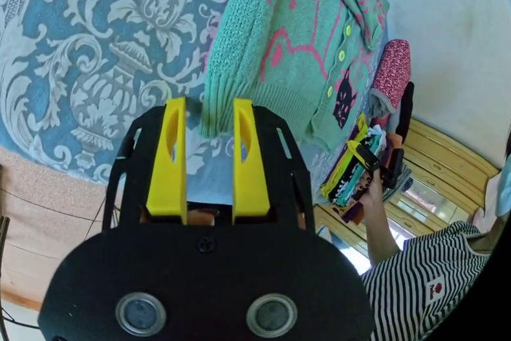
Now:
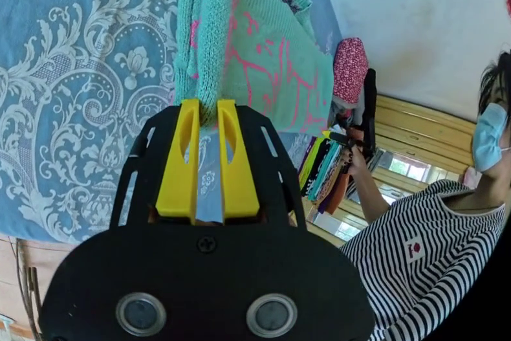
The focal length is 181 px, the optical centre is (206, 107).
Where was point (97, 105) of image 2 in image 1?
out of view
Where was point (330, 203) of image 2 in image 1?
[358, 212]
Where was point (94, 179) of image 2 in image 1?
[118, 29]
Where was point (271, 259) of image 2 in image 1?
on the gripper
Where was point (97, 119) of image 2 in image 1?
out of view
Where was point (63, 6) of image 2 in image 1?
out of view
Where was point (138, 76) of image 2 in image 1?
out of view
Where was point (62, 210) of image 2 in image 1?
[39, 73]
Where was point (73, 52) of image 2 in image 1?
out of view
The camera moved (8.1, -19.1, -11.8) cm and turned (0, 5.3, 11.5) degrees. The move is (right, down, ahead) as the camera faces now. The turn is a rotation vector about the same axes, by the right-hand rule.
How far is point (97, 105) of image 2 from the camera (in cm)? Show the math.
In image 1: out of view, so can't triangulate
Depth by eye ≈ 26.1 cm
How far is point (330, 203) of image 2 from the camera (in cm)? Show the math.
In image 1: (358, 212)
Lens distortion: too large to triangulate
Depth by eye ≈ 83.5 cm
